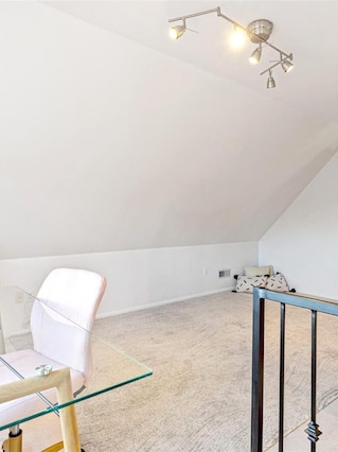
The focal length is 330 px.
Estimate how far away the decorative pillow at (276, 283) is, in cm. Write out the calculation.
Edges: (264, 287), (289, 287)
Actual size ≈ 37.9 cm
Size in pixels = 289 - 264 = 25 px
Depth = focal length × actual size / size in pixels = 330 × 37.9 / 25 = 500.3 cm
